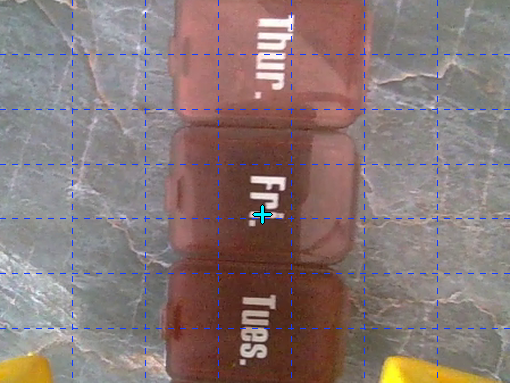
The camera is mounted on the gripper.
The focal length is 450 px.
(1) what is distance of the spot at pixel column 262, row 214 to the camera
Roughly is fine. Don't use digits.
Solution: four inches
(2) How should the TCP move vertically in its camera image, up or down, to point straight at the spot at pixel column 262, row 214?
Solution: up
